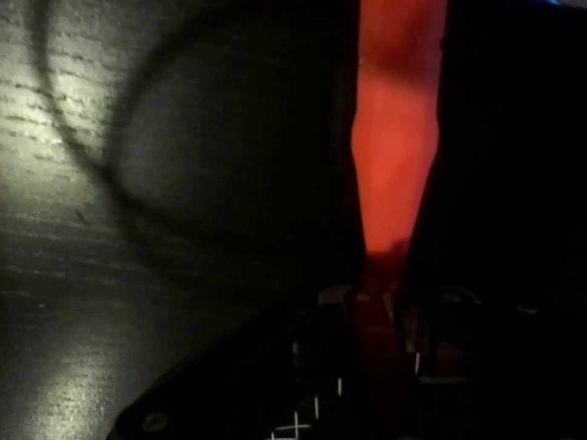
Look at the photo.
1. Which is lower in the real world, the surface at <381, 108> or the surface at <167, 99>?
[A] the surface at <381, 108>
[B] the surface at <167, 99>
B
